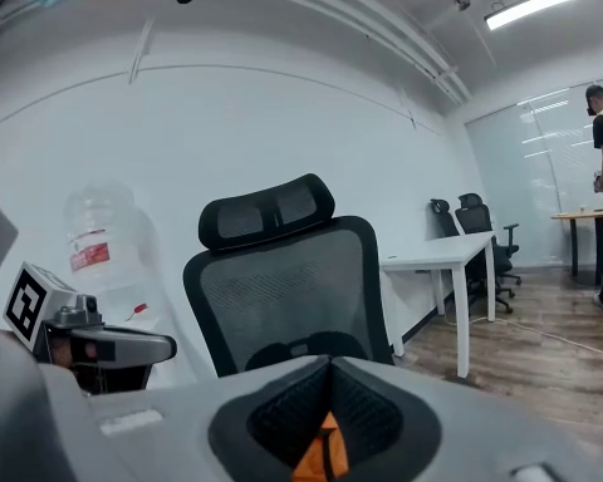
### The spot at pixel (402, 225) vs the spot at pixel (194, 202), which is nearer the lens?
the spot at pixel (194, 202)

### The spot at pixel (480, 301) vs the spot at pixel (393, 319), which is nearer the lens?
the spot at pixel (393, 319)

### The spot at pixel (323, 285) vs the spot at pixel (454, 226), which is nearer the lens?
the spot at pixel (323, 285)

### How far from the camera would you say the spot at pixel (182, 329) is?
2.3ft

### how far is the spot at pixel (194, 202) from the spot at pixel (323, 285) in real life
2.3ft

